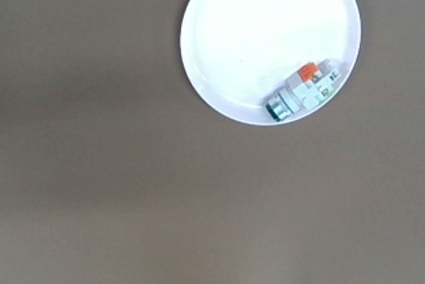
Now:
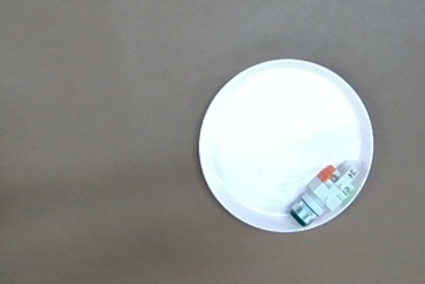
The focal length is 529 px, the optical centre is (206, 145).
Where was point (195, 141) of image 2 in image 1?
[177, 28]
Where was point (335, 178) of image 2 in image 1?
[316, 78]
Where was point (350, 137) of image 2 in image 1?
[336, 34]
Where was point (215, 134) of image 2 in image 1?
[199, 20]
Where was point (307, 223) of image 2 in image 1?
[281, 118]
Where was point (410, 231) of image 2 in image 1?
[378, 131]
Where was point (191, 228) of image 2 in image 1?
[165, 113]
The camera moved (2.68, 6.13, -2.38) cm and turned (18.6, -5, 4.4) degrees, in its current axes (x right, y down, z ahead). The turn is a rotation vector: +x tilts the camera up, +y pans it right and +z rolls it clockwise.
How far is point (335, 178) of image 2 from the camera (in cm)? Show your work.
In image 1: (316, 78)
Lens distortion: small
Without the rotation = (316, 78) rotated by (-18.6, 5, -4.4) degrees = (368, 241)
Shift in y = 241 - 178 = 63 px
Pixels from centre = 241 - 145 = 96 px
Depth = (focal length * move down - pixels from centre * move ahead) / shift = (529 * 6.13 - 96 * (-2.38)) / 63 = (3242.77 - (-228.48)) / 63 = 3471.25 / 63 = 55.1 cm
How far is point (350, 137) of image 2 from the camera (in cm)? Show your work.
In image 1: (336, 34)
Lens distortion: small
Without the rotation = (336, 34) rotated by (-18.6, 5, -4.4) degrees = (381, 195)
Shift in y = 195 - 137 = 58 px
Pixels from centre = 195 - 145 = 50 px
Depth = (focal length * move down - pixels from centre * move ahead) / shift = (529 * 6.13 - 50 * (-2.38)) / 58 = (3242.77 - (-119)) / 58 = 3361.77 / 58 = 58.0 cm
